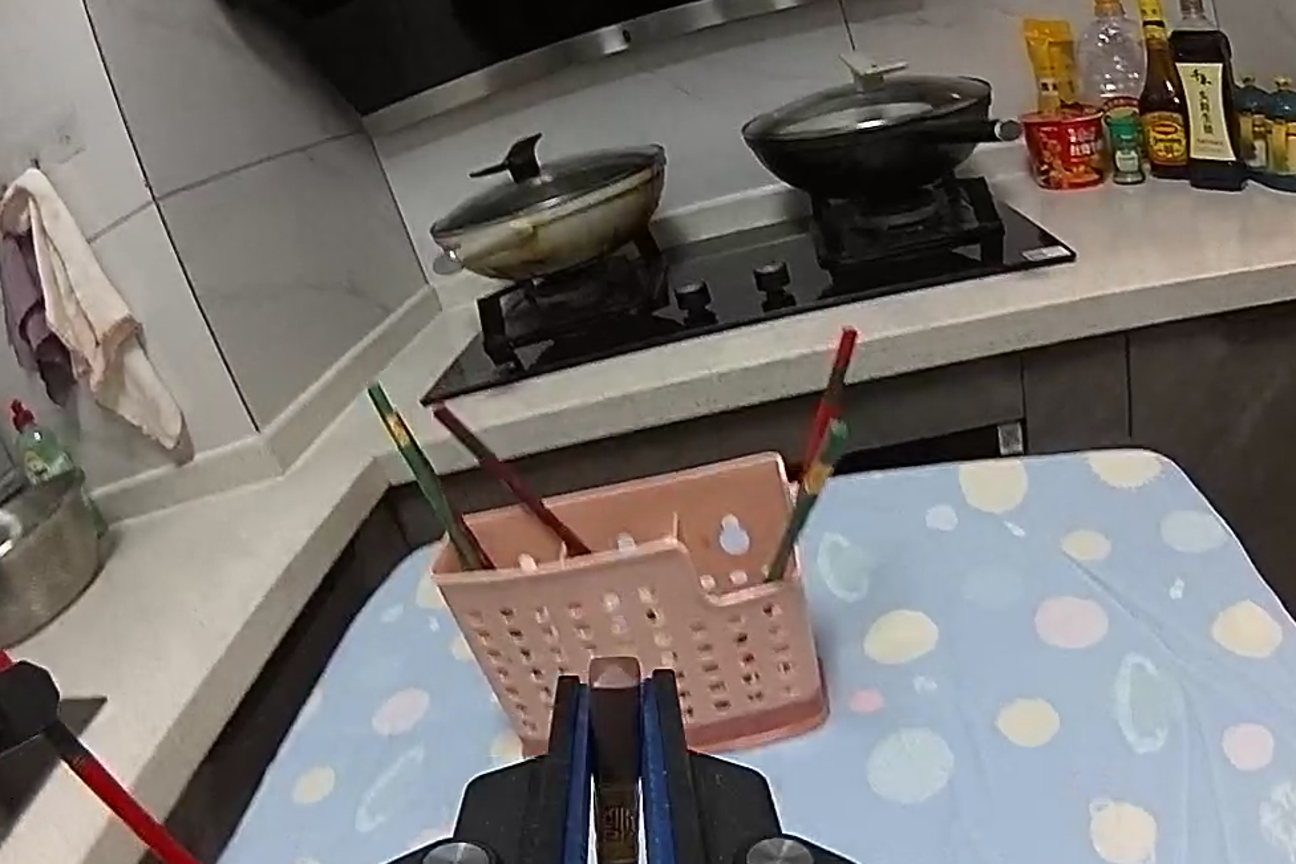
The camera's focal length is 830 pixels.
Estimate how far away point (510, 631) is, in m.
0.424
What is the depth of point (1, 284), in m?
0.779
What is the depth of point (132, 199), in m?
0.757
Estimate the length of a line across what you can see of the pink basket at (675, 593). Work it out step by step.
Real size: about 17.9 cm
Edges: (477, 657), (804, 589)
Size in pixels = sqrt((804 - 477)^2 + (657 - 589)^2) = 334 px
